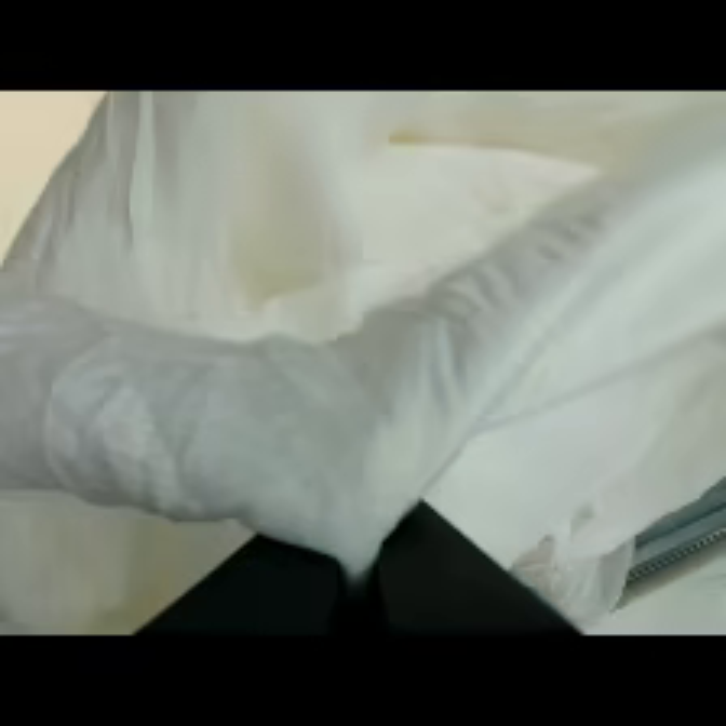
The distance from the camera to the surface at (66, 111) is 9.3 inches.
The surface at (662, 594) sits 15.6 inches from the camera.
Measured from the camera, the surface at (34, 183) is 9.4 inches away.
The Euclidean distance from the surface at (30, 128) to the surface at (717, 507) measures 14.2 inches.
